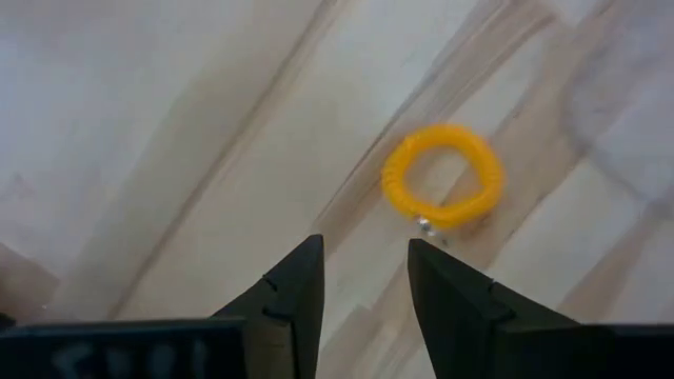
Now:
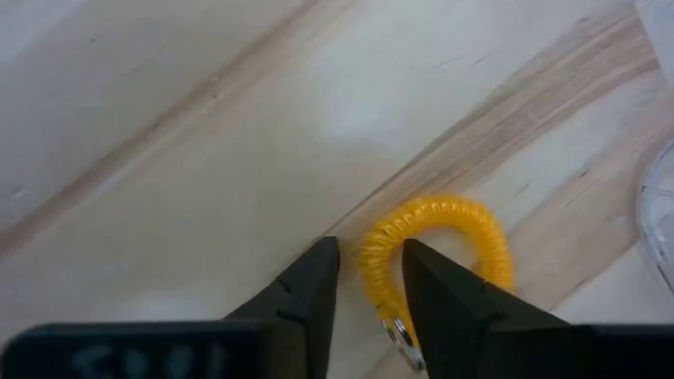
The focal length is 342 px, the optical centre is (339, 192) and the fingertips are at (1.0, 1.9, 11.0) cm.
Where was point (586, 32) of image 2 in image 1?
[485, 12]
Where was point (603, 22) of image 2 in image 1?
[496, 0]
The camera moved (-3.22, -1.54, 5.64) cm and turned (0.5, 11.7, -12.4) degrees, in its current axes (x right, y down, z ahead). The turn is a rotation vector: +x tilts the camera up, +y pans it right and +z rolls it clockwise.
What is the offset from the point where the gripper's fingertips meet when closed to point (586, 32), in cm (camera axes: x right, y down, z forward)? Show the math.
Same point in image 1: (485, 12)
Lens distortion: small
Without the rotation = (485, 12) rotated by (-0.5, -11.7, 12.4) degrees = (440, 54)
Parallax in x = 440 - 586 = -146 px
Pixels from centre = 440 - 339 = 101 px
Depth = (focal length · move right - pixels from centre · move ahead) / parallax = (342 · (-3.22) - 101 · 5.64) / (-146) = (-1101.24 - 569.64) / (-146) = -1670.88 / (-146) = 11.4 cm
Right of the camera = (x - centre x) · depth / focal length = (586 - 339) · 11.4 / 342 = 8.2 cm
Down from the camera = (y - centre y) · depth / focal length = (32 - 192) · 11.4 / 342 = -5.3 cm
From the fingertips = (right, down, depth) - fingertips = (8.2, -5.3, 11.4) - (1.0, 1.9, 11.0) = (7.2, -7.2, 0.4) cm
Would closing now pinch that exact spot? no
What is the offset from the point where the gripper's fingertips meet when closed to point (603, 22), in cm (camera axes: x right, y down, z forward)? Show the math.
Same point in image 1: (496, 0)
Lens distortion: small
Without the rotation = (496, 0) rotated by (-0.5, -11.7, 12.4) degrees = (451, 46)
Parallax in x = 451 - 603 = -152 px
Pixels from centre = 451 - 339 = 112 px
Depth = (focal length · move right - pixels from centre · move ahead) / parallax = (342 · (-3.22) - 112 · 5.64) / (-152) = (-1101.24 - 631.68) / (-152) = -1732.92 / (-152) = 11.4 cm
Right of the camera = (x - centre x) · depth / focal length = (603 - 339) · 11.4 / 342 = 8.8 cm
Down from the camera = (y - centre y) · depth / focal length = (22 - 192) · 11.4 / 342 = -5.7 cm
From the fingertips = (right, down, depth) - fingertips = (8.8, -5.7, 11.4) - (1.0, 1.9, 11.0) = (7.8, -7.6, 0.4) cm
Would closing now pinch that exact spot? no
